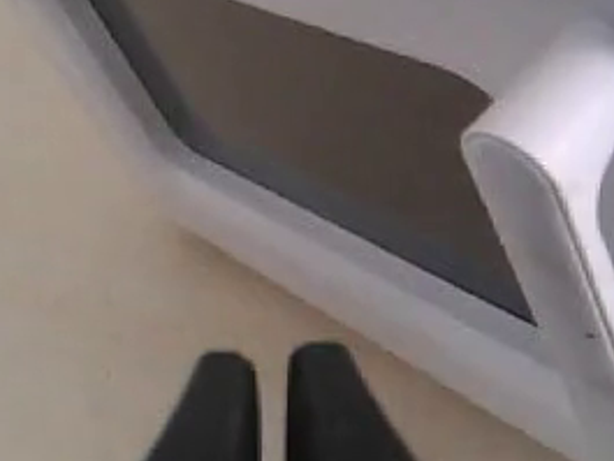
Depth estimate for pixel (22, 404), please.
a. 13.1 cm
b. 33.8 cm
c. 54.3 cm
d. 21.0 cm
c

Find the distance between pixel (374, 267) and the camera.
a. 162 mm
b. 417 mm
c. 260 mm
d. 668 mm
b

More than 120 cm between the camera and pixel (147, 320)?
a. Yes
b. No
b

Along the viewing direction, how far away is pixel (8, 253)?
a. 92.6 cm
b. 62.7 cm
b

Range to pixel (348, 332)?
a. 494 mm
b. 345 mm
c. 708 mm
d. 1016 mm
a

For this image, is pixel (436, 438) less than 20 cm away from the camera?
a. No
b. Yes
a

